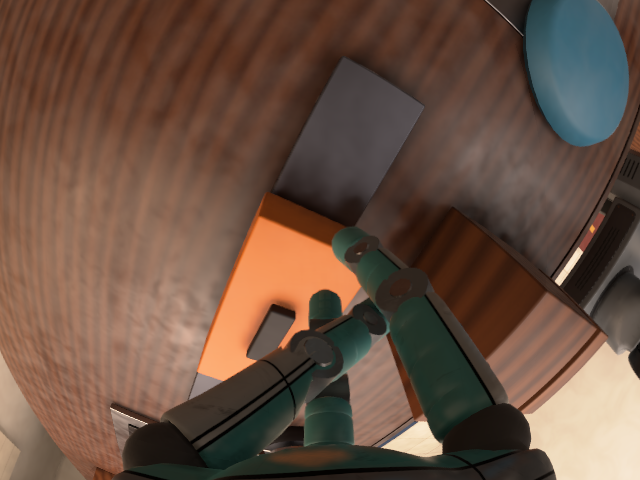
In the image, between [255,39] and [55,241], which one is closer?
[255,39]

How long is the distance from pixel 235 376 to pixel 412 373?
43mm

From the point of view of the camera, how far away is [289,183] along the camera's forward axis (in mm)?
222

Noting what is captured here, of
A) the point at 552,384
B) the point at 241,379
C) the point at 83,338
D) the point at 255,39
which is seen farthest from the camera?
the point at 83,338

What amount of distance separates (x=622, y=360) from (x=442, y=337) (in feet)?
11.899

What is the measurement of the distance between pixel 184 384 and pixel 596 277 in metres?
0.723

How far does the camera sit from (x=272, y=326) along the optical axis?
20.6cm

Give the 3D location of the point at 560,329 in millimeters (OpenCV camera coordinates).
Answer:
(182, 68, 158)

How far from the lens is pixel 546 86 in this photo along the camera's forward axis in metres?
0.184

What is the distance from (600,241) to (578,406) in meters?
3.223

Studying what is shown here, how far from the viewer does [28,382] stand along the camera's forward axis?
389 mm

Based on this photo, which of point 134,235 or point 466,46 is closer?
point 466,46

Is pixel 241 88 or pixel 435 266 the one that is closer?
pixel 241 88

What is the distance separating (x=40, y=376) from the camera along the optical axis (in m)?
0.370

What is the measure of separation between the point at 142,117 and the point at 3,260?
1.147 ft

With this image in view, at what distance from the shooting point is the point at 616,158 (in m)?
0.241

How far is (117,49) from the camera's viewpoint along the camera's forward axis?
0.547 ft

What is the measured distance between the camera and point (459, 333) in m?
0.061

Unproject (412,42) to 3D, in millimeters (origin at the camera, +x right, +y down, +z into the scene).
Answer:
(75, -161, 189)

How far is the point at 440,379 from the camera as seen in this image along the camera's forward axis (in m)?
0.053

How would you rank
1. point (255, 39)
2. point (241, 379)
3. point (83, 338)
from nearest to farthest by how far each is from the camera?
point (241, 379)
point (255, 39)
point (83, 338)

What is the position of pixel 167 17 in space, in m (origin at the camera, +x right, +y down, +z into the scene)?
(-0.124, -0.180, 0.162)

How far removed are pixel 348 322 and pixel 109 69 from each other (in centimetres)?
27.3
